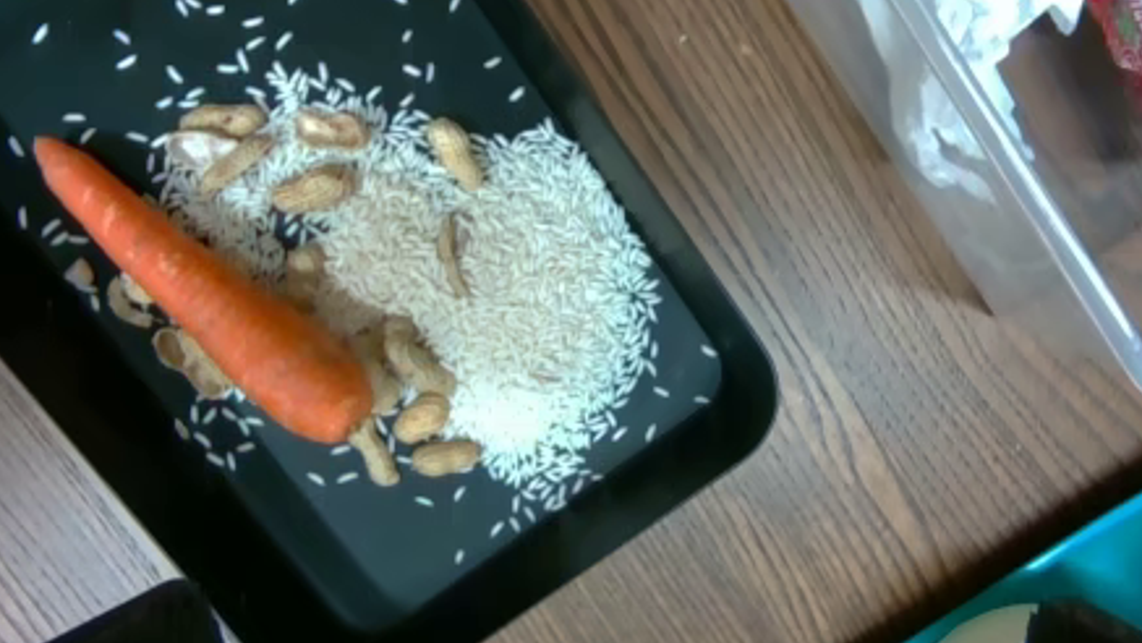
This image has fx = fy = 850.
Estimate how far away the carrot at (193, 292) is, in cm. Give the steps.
Actual size ≈ 12.7 cm
Edge pixels: (44, 177), (360, 422)
Size in the image = sqrt((360 - 44)^2 + (422 - 177)^2) = 400 px
Distance = focal length * actual size / size in the image = 850 * 12.7 / 400 = 27.0 cm
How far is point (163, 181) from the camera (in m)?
0.280
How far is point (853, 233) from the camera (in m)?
0.303
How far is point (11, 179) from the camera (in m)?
0.279
